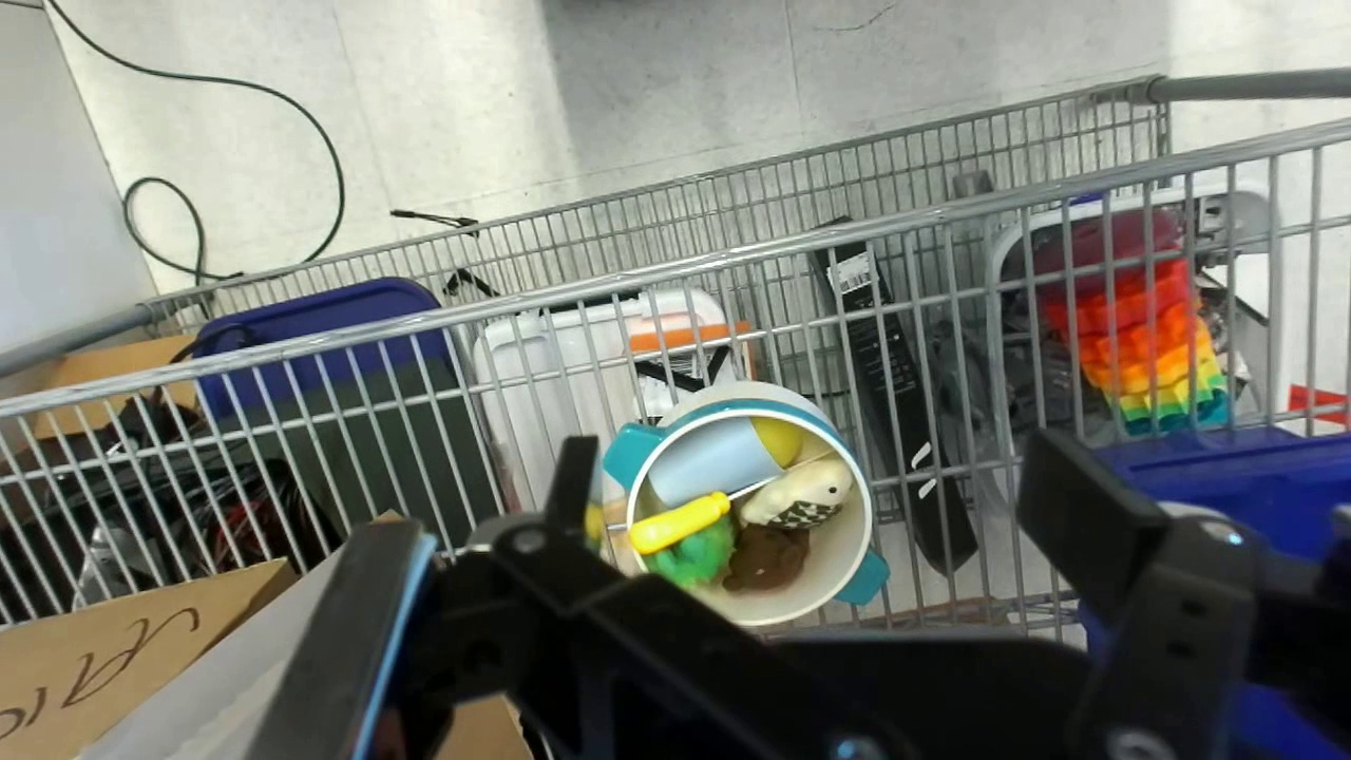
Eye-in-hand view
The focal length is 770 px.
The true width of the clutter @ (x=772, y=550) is 3.9 cm.
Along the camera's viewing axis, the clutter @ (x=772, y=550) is 42.5 cm out.
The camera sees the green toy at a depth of 41.8 cm.
